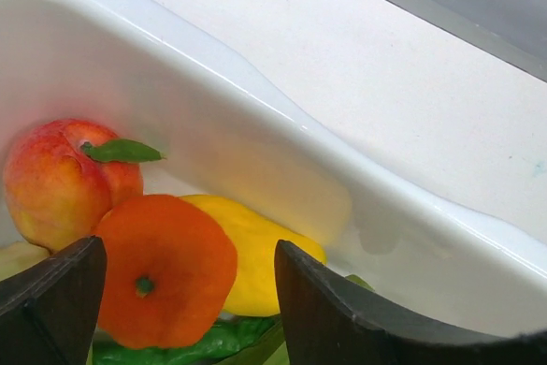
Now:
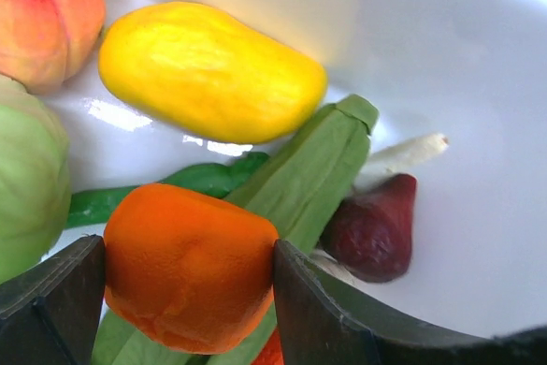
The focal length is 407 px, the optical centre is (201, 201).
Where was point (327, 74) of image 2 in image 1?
[326, 254]
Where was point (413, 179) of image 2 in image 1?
hidden
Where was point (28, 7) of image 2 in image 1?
[89, 195]
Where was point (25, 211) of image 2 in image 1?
out of view
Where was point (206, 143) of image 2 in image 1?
hidden
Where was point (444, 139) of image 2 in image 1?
hidden
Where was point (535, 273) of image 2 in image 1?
out of view
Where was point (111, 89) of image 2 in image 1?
hidden
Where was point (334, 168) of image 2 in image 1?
hidden
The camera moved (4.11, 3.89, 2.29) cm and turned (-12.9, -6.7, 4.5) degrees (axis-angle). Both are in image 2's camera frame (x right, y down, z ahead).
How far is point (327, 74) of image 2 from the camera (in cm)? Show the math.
Same point in image 1: (326, 254)
Lens distortion: small
With the camera's turn undone = (326, 254) rotated by (12.9, 6.7, -4.5) degrees = (381, 150)
Parallax in y = 150 − 74 = 76 px
Pixels from centre = 150 − 201 = -51 px
Depth = (focal length × move down − pixels from centre × move ahead) / parallax = (407 × 3.89 − (-51) × 2.29) / 76 = (1583.23 − (-116.79)) / 76 = 1700.02 / 76 = 22.4 cm
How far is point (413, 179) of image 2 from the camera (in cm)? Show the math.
Same point in image 1: hidden, so can't triangulate
Estimated depth ≈ 22.4 cm
